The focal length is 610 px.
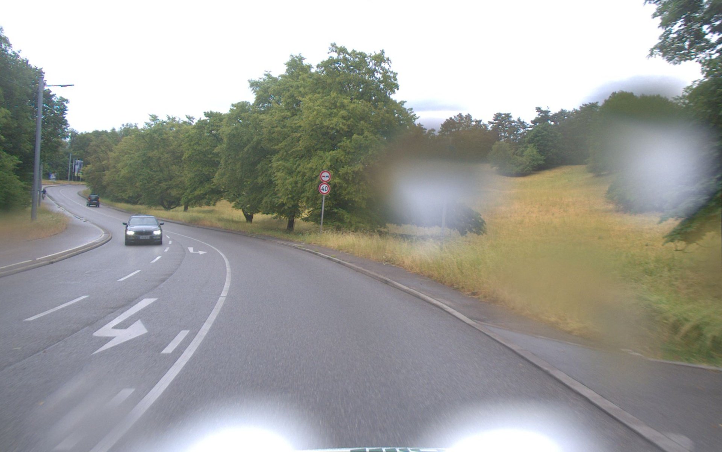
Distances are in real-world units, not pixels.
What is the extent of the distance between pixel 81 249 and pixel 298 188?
13.3 meters

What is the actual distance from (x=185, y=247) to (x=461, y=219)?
1943 centimetres

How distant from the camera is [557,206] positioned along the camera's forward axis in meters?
68.1

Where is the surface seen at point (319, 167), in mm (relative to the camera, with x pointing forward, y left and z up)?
(35003, 2759, 3016)

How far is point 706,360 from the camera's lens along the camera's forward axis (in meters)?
7.02

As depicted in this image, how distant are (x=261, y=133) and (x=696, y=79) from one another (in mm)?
32440

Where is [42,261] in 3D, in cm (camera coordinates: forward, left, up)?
(2094, 1120, -127)

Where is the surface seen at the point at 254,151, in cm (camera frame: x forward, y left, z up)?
(4490, 833, 499)

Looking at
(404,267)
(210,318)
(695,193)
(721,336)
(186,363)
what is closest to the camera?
(186,363)

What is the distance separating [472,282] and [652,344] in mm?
5676

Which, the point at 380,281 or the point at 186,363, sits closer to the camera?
the point at 186,363

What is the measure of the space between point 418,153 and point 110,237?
19.5m

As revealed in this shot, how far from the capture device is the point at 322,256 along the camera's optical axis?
23856mm

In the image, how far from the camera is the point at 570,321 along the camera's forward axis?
30.8 ft

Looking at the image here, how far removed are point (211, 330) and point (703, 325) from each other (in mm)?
6495

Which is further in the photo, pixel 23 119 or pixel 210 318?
pixel 23 119

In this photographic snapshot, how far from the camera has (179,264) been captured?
20.4 meters

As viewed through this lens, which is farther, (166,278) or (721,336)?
(166,278)

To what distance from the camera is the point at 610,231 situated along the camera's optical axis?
1816 inches

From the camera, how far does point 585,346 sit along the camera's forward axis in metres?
7.66

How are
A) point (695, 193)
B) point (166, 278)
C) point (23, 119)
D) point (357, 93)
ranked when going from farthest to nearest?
point (23, 119), point (357, 93), point (166, 278), point (695, 193)

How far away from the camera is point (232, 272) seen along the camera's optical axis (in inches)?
694

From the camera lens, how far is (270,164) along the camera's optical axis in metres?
44.6
